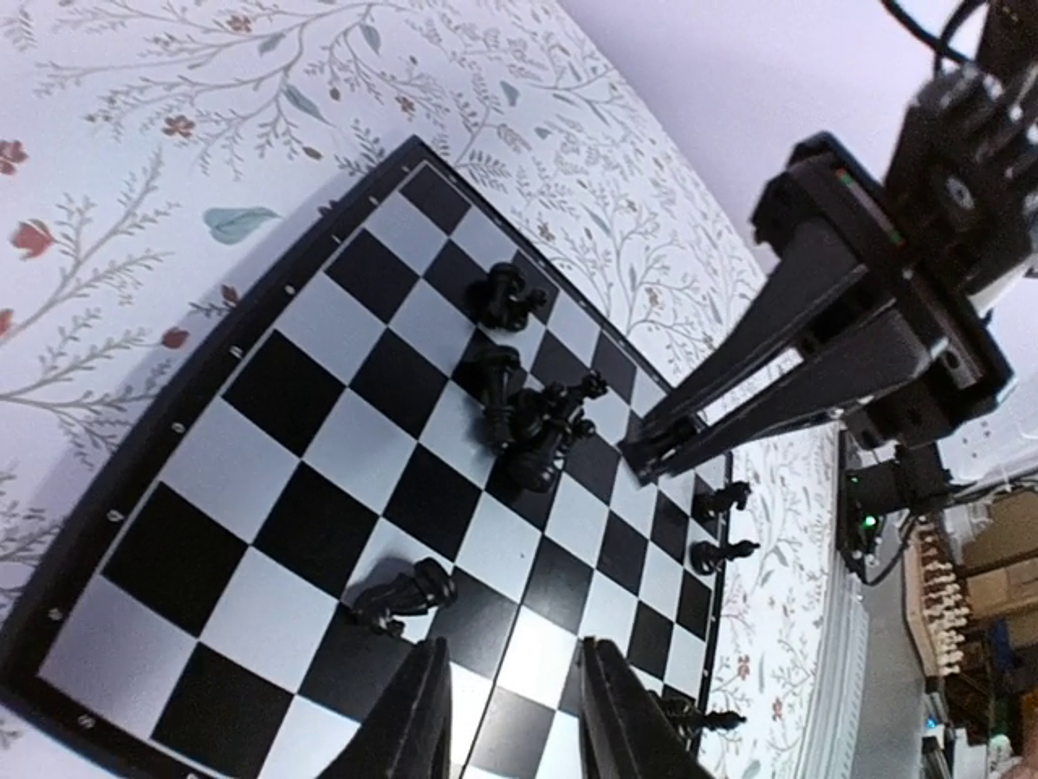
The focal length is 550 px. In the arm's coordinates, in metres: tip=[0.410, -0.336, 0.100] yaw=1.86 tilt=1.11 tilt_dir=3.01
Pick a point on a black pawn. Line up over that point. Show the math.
Black pawn: pixel (409, 596)
Spot straight below the gripper: (350, 654)
Error right in the picture ≈ 0.013 m
Error up in the picture ≈ 0.019 m
Picture right, in the arm's axes = (cos(yaw), sin(yaw)) = (cos(1.86), sin(1.86)) = (-0.285, 0.958)
Picture up, in the arm's axes = (-sin(yaw), cos(yaw)) = (-0.958, -0.285)
Move = error right * picture right + error up * picture up = 0.013 * (-0.285, 0.958) + 0.019 * (-0.958, -0.285) = (-0.022, 0.007) m
New position = tip + move = (0.410, -0.336) + (-0.022, 0.007) = (0.388, -0.329) m
Length of the move = sqrt((-0.022)^2 + 0.007^2) = 0.023 m
Lined up to begin with (within 0.02 m)? 0.023 >= 0.02, so no
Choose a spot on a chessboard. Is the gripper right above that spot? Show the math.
Chessboard: pixel (312, 458)
Spot straight below the gripper: (350, 654)
Error right in the picture ≈ -0.019 m
Error up in the picture ≈ 0.058 m
Picture right, in the arm's axes = (cos(yaw), sin(yaw)) = (cos(1.86), sin(1.86)) = (-0.285, 0.958)
Picture up, in the arm's axes = (-sin(yaw), cos(yaw)) = (-0.958, -0.285)
Move = error right * picture right + error up * picture up = -0.019 * (-0.285, 0.958) + 0.058 * (-0.958, -0.285) = (-0.050, -0.035) m
New position = tip + move = (0.410, -0.336) + (-0.050, -0.035) = (0.360, -0.371) m
Length of the move = sqrt((-0.050)^2 + (-0.035)^2) = 0.061 m
Lined up (within 0.02 m)? 0.061 >= 0.02, so no
